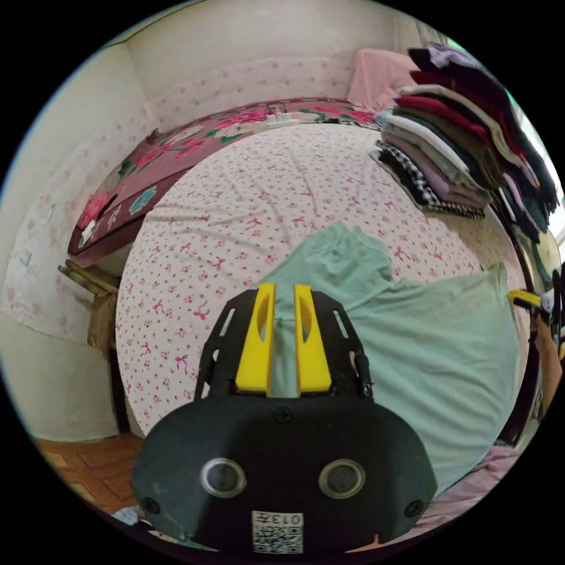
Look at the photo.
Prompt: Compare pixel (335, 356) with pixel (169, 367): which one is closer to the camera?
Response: It's pixel (335, 356).

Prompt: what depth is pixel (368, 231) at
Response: 228 millimeters, roughly.

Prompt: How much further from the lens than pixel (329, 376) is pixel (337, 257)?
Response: The gap is 140 millimeters.

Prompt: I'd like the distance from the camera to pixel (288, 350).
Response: Roughly 173 millimeters from the viewpoint.

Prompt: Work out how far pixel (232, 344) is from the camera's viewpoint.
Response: Around 76 millimeters.

